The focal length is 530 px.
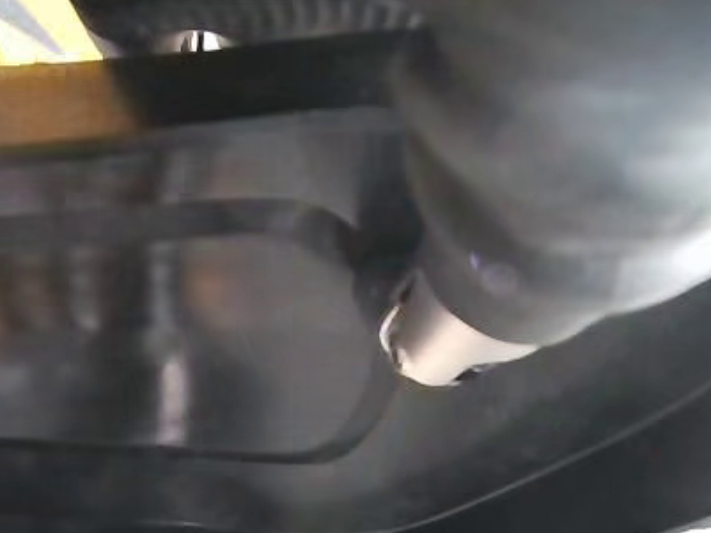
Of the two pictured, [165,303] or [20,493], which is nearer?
[165,303]

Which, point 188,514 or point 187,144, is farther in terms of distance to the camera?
point 188,514

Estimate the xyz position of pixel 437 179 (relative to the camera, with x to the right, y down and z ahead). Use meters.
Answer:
(0.009, -0.010, 0.062)

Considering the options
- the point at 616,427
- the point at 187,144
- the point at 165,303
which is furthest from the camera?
the point at 616,427

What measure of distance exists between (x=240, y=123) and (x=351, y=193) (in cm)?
2.0

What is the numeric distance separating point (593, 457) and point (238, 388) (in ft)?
0.26

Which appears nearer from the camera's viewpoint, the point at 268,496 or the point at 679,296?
the point at 679,296

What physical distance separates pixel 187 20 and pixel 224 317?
0.05 metres

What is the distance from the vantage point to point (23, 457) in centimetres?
11.6

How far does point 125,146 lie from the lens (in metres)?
0.07

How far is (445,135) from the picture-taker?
0.06 metres

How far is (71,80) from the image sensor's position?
0.08 meters

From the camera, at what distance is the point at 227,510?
0.13 metres

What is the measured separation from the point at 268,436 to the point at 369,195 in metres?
0.07

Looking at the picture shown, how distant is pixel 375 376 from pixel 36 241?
6.9 cm

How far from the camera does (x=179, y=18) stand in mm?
78

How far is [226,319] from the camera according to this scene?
3.93 inches

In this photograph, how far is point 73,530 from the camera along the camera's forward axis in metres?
0.13

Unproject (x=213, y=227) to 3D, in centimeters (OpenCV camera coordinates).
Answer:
(-2.3, -0.6, 8.7)

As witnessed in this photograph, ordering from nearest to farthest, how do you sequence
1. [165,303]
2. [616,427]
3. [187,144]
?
[187,144], [165,303], [616,427]

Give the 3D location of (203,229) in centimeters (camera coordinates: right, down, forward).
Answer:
(-2.5, -0.6, 8.7)

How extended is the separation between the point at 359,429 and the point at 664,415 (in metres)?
0.06

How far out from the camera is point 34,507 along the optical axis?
0.12 meters
